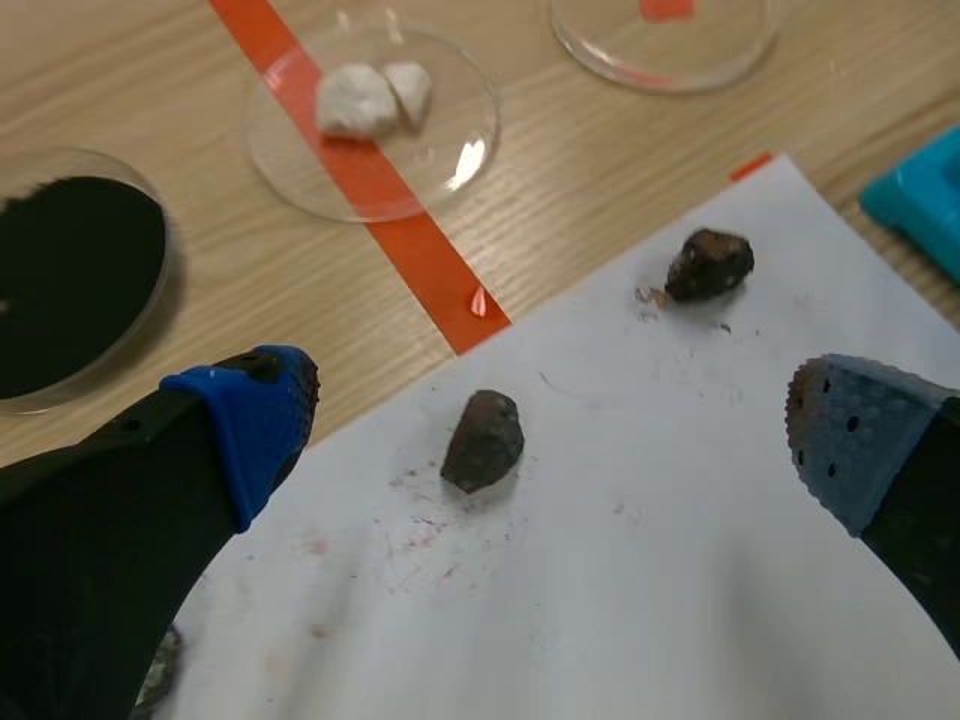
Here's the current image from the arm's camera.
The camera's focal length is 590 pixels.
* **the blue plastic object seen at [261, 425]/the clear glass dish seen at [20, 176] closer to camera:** The blue plastic object.
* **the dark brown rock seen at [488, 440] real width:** 1.8cm.
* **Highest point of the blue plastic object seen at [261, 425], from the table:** 8.6cm.
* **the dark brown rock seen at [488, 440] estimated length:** 2.7cm.
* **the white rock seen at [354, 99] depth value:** 20.1cm.
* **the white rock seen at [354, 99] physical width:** 2.7cm.
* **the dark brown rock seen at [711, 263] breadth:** 2.6cm.
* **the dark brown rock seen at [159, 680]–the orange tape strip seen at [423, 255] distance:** 13.7cm.
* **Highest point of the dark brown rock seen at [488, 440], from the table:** 2.2cm.
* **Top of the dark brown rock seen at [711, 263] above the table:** 2.1cm.
